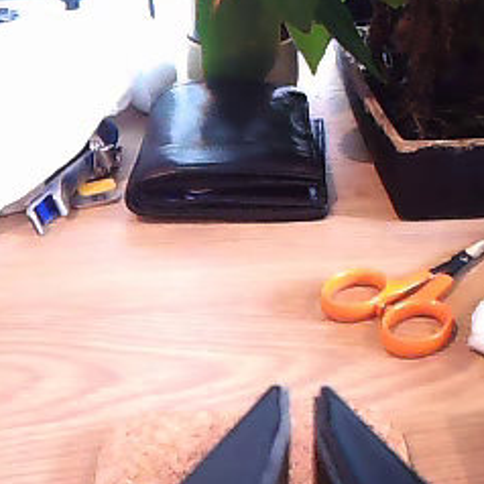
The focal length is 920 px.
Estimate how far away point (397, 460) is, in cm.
10.5
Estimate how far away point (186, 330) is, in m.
0.361
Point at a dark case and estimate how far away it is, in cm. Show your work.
Position in the image: (234, 153)
Edges: (141, 151), (324, 151)
Apparent span = 324 - 141 = 183 px
True span ≈ 8.8 cm
Depth = focal length × true span / apparent span = 920 × 8.8 / 183 = 44.2 cm
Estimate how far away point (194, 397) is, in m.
0.329
